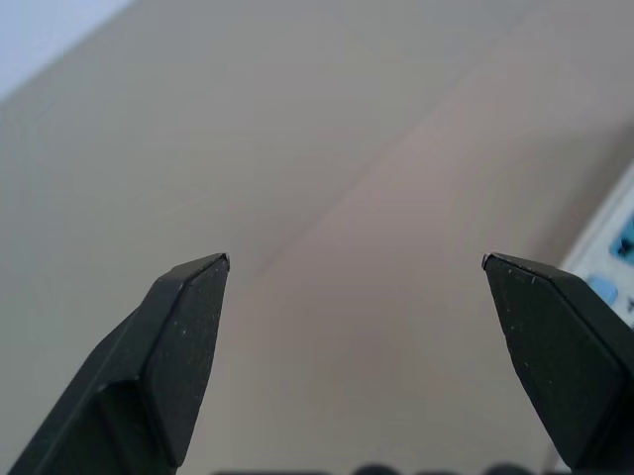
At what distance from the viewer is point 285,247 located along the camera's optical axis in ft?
1.006

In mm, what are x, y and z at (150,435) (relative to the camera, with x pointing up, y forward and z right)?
(-33, 64, -28)

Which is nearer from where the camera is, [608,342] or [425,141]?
[608,342]

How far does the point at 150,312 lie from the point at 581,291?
8.0 centimetres

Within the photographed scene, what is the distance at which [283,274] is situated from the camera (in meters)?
0.296

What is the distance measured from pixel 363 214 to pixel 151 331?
24.6 centimetres

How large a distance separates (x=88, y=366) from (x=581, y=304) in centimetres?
8.5

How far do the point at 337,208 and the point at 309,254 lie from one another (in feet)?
0.143

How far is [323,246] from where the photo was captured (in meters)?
0.298

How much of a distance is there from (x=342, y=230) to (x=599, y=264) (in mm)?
166

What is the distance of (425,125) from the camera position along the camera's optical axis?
1.044 feet

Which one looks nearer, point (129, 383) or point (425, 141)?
point (129, 383)

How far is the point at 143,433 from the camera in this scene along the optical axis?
6.3cm

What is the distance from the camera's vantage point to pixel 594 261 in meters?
0.233

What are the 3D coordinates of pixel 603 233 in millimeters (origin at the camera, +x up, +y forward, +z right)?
(4, 241, 179)

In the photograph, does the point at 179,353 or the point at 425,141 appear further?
the point at 425,141

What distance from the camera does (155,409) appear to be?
0.061m

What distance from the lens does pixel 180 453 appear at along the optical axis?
0.069m

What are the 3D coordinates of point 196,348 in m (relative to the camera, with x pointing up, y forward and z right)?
(-0.022, 0.078, -0.024)

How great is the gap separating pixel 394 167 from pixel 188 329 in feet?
0.858

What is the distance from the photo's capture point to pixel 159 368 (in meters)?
0.063
